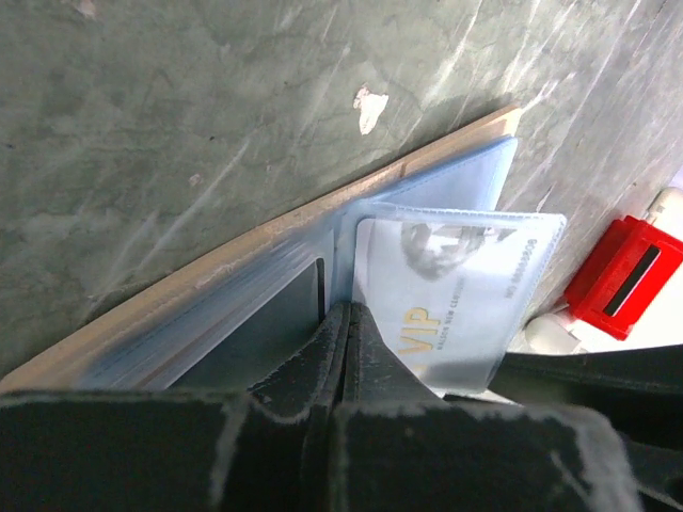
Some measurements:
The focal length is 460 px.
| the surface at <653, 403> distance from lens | 0.155 meters |
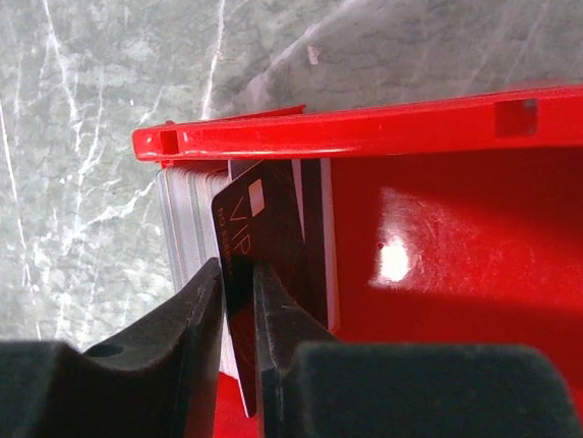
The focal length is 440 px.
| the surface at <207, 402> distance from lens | 0.098 meters |
